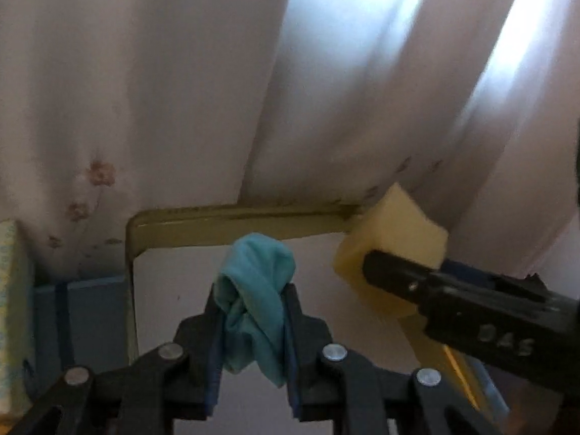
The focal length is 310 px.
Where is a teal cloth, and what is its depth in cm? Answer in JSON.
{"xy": [254, 275], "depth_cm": 9.9}
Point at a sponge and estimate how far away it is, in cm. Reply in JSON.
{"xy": [394, 227], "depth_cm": 16.4}
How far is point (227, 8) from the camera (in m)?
0.110
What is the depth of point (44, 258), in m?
0.188
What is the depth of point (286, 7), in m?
0.119
